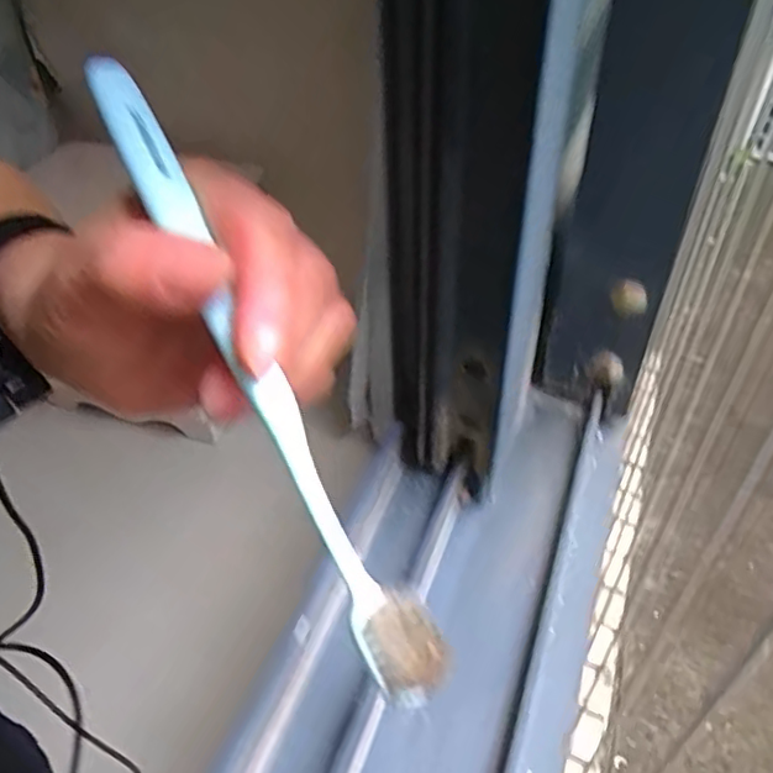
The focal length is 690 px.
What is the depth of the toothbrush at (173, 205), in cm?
16.9
